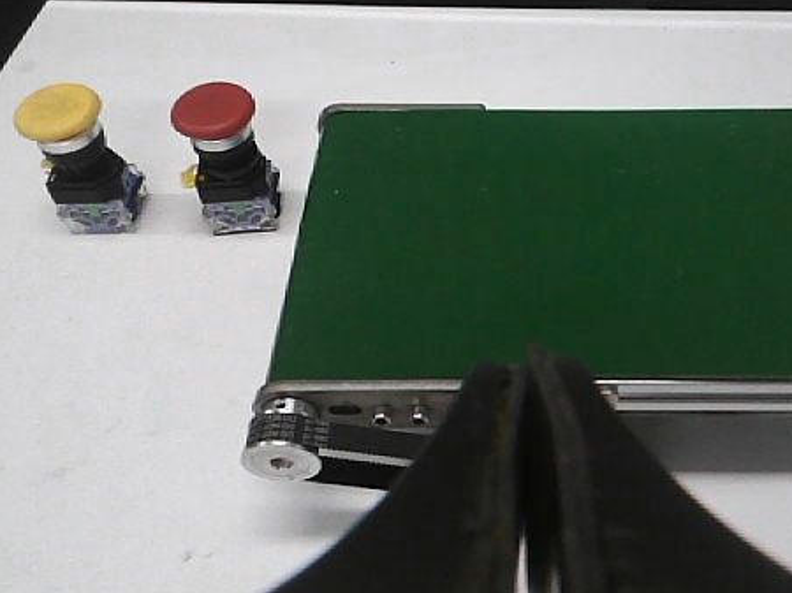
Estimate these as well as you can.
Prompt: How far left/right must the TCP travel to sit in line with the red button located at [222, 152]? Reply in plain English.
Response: 13.6 cm left to line up with the red button located at [222, 152].

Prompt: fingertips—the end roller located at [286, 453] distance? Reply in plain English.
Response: 20.6 cm, roughly.

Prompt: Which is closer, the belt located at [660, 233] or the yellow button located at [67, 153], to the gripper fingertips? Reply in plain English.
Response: The belt sits closer.

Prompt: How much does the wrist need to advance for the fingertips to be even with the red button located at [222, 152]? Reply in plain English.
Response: About 30.1 cm.

